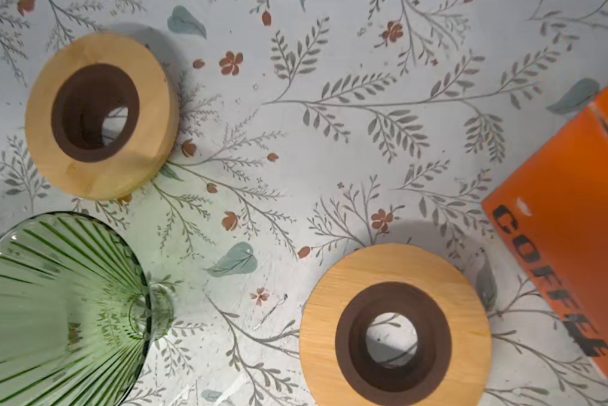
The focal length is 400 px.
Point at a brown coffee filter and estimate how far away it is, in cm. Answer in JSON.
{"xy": [103, 74], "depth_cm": 25.4}
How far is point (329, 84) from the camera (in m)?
0.26
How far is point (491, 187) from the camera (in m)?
0.24
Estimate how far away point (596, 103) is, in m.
0.12
